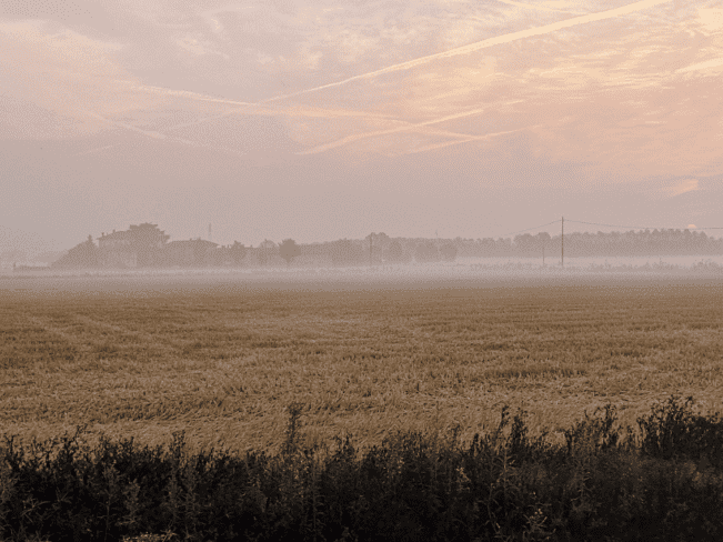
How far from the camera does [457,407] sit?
505 inches

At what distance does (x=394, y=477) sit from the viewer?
238 inches

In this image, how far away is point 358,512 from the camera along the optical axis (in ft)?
17.7

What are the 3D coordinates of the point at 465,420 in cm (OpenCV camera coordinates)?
(220, 312, 1131)

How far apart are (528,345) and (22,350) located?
63.7ft

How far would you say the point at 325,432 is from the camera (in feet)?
35.6

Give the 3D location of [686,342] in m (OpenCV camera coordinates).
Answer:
(13.66, 3.02, 22.04)

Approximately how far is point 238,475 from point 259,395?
829 cm

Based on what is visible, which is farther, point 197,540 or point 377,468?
point 377,468

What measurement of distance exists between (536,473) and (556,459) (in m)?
0.68

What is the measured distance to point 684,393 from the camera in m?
13.8

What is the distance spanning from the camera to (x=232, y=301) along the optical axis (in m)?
47.2

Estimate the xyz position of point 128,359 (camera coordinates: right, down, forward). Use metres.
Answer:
(-8.26, 3.15, 20.15)

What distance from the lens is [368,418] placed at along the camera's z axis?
38.9 feet

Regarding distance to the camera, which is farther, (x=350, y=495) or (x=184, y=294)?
(x=184, y=294)

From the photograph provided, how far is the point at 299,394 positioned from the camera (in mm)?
14060

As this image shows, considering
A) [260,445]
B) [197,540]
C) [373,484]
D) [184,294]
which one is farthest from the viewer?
[184,294]

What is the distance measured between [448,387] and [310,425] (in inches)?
198

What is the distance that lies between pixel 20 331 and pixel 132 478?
25.0 metres

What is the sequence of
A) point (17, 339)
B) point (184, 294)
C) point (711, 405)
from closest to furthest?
point (711, 405) → point (17, 339) → point (184, 294)

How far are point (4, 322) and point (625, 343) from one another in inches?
1226

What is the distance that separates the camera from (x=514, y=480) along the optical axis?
5943mm

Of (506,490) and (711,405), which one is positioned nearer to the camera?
(506,490)
